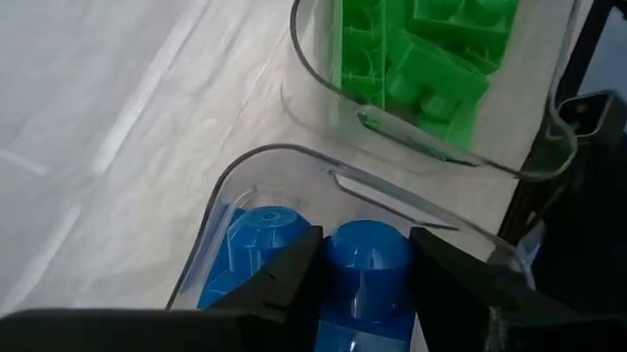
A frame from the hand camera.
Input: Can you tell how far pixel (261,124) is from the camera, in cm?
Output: It's 26.0 cm away.
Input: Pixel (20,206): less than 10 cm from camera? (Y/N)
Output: N.
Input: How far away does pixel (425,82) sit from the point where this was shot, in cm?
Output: Looks like 23.1 cm.
